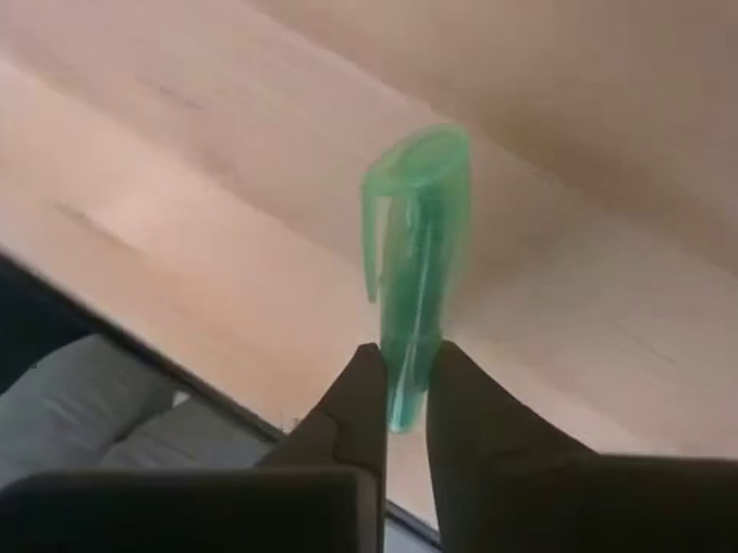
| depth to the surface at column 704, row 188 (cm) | 8.3 |
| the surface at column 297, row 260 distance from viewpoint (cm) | 13.3 |
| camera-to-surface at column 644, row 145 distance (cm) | 8.3 |
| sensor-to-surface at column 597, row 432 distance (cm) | 12.8 |
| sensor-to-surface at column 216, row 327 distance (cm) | 17.2 |
